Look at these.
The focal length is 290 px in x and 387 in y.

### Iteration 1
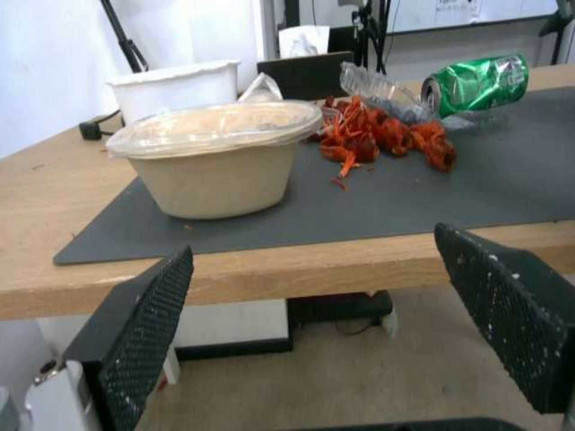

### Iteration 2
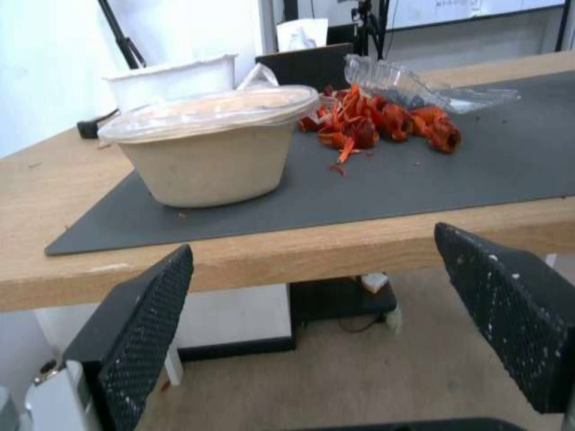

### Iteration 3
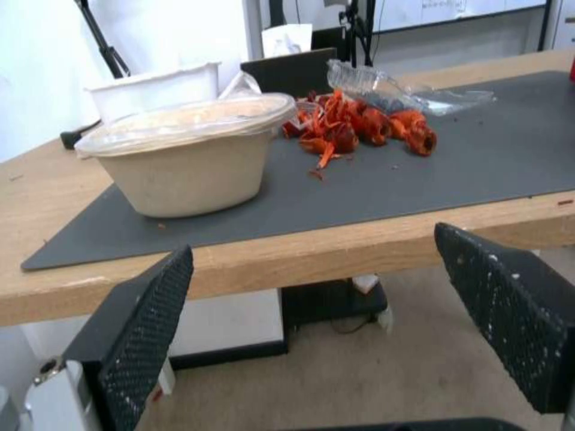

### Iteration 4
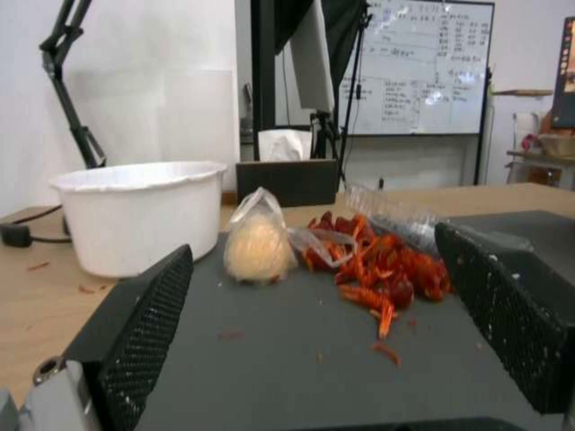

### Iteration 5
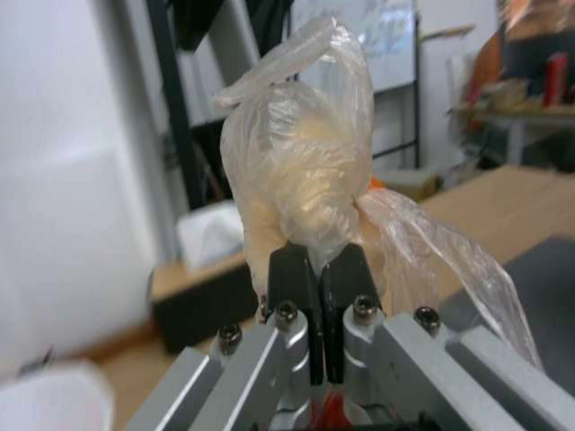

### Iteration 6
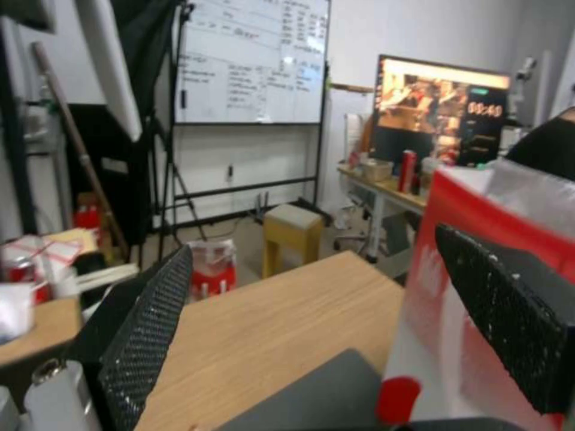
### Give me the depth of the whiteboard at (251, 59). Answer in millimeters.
roughly 2364 mm

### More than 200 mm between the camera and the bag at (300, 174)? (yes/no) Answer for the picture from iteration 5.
no

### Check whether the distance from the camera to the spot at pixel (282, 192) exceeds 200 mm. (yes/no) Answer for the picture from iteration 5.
no

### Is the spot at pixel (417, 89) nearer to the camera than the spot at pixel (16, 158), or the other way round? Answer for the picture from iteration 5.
the spot at pixel (16, 158)

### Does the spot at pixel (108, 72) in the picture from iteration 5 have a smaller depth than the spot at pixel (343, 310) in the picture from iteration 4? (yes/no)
no

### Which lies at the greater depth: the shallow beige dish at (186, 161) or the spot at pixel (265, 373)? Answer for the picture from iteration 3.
the spot at pixel (265, 373)

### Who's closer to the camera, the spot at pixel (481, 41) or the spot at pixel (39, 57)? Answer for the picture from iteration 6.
the spot at pixel (39, 57)

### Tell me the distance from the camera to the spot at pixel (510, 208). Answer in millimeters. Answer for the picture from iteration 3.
roughly 221 mm

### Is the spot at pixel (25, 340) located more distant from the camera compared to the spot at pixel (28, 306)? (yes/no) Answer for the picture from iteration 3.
yes

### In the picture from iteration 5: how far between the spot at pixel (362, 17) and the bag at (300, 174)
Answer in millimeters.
roughly 2654 mm

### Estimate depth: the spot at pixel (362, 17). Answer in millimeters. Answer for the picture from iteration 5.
roughly 2403 mm

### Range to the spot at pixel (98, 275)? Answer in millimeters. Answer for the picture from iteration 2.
roughly 227 mm

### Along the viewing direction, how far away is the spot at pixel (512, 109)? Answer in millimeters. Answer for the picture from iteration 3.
roughly 414 mm

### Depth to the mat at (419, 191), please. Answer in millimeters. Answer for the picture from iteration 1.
roughly 294 mm

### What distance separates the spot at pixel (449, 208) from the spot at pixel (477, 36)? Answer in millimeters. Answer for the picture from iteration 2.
roughly 3002 mm

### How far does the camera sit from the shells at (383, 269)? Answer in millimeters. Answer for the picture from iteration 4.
roughly 314 mm

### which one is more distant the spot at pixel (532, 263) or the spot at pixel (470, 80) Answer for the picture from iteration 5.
the spot at pixel (470, 80)

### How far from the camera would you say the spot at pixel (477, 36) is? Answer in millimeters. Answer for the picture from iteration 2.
roughly 2518 mm

